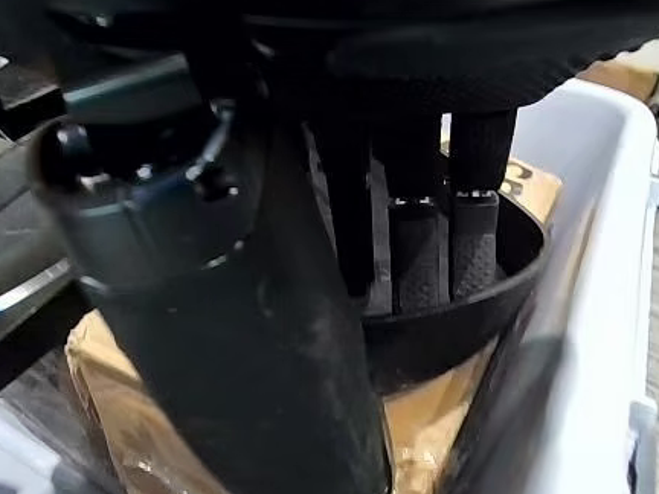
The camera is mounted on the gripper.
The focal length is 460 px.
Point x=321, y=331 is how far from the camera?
I'd estimate 2.6 in.
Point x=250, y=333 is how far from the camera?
I'd estimate 2.4 in.
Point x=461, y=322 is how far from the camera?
I'd estimate 4.4 in.
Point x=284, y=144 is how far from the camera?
I'd estimate 2.5 in.
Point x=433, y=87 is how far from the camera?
I'd estimate 2.5 in.
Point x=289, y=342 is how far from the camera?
I'd estimate 2.5 in.
